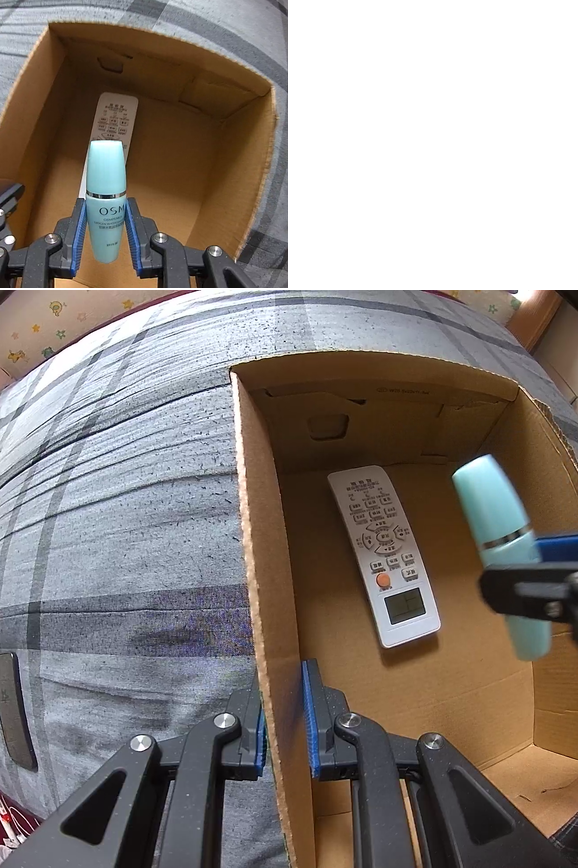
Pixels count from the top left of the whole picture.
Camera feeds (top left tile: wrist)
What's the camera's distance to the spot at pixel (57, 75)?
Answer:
16.6 cm
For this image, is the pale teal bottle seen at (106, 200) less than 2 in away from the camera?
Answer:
No
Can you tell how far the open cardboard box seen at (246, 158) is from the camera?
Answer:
15.3 cm
